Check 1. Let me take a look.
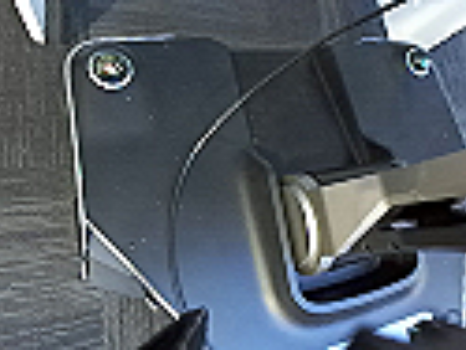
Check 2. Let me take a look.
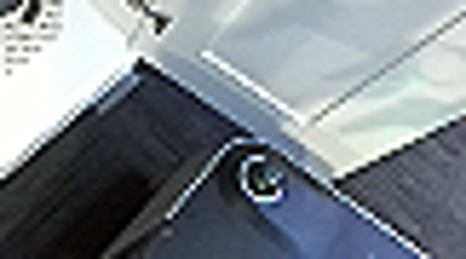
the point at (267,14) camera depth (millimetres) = 686
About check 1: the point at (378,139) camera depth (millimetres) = 545
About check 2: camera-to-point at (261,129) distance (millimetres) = 876
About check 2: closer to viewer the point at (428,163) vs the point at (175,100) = point at (175,100)
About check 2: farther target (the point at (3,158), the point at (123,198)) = point at (123,198)
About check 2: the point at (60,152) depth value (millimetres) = 802
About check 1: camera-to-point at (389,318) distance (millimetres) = 446
